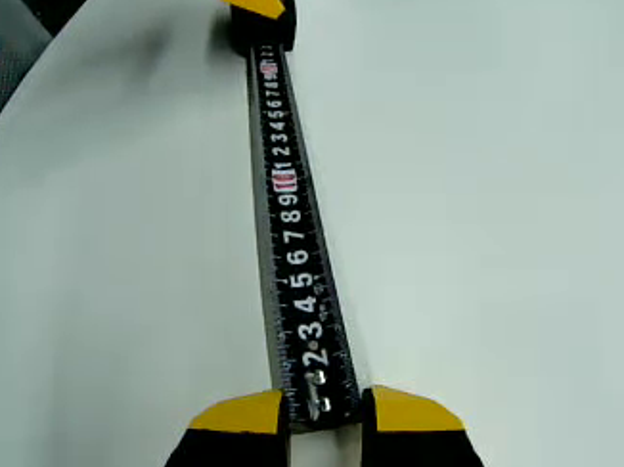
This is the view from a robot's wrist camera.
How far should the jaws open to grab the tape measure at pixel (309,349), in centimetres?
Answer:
2.5 cm.
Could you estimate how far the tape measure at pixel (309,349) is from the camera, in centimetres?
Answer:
12.1 cm.
